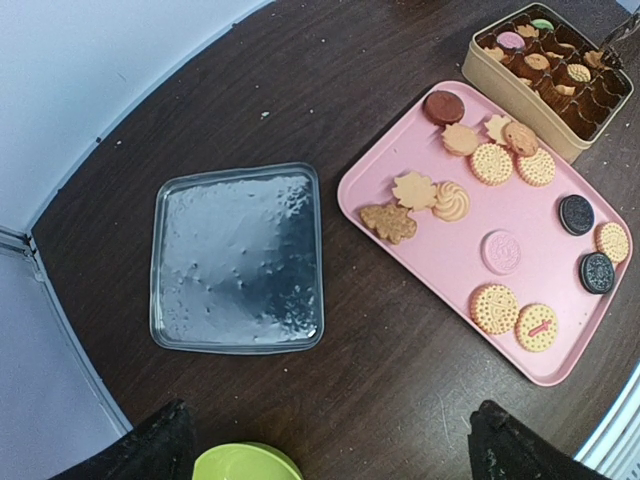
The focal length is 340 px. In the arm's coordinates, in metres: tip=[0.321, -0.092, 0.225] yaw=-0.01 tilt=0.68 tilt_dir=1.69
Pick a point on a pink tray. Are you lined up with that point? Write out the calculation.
Pink tray: at (443, 255)
Where the gripper would land if it went straight down: (355, 365)
Gap right in the image ≈ 0.085 m
Gap up in the image ≈ 0.102 m
Image right, in the arm's axes = (cos(yaw), sin(yaw)) = (cos(-0.01), sin(-0.01)) = (1.000, -0.010)
Image up, in the arm's axes = (-sin(yaw), cos(yaw)) = (0.010, 1.000)
Move = gap right · image right + gap up · image up = 0.085 · (1.000, -0.010) + 0.102 · (0.010, 1.000) = (0.086, 0.101) m
New position = tip + move = (0.321, -0.092) + (0.086, 0.101) = (0.407, 0.009) m
Length of the move = √(0.086² + 0.101²) = 0.133 m
Lined up (within 0.02 m)? 0.133 ≥ 0.02, so no
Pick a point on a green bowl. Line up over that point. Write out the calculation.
Green bowl: at (250, 460)
Where the gripper would land if it went straight down: (355, 365)
Gap right in the image ≈ -0.099 m
Gap up in the image ≈ -0.100 m
Image right, in the arm's axes = (cos(yaw), sin(yaw)) = (cos(-0.01), sin(-0.01)) = (1.000, -0.010)
Image up, in the arm's axes = (-sin(yaw), cos(yaw)) = (0.010, 1.000)
Move = gap right · image right + gap up · image up = -0.099 · (1.000, -0.010) + (-0.100) · (0.010, 1.000) = (-0.100, -0.099) m
New position = tip + move = (0.321, -0.092) + (-0.100, -0.099) = (0.221, -0.191) m
Length of the move = √((-0.100)² + (-0.099)²) = 0.141 m
Lined up before the move (within 0.02 m)? 0.141 ≥ 0.02, so no
